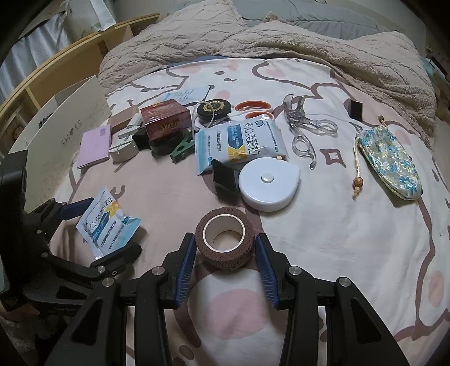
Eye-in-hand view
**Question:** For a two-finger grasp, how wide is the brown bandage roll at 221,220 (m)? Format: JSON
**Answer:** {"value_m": 0.039}

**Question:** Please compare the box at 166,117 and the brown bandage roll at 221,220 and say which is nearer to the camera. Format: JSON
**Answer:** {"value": "brown bandage roll"}

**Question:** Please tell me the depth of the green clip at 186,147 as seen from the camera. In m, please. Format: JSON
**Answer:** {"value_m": 0.192}

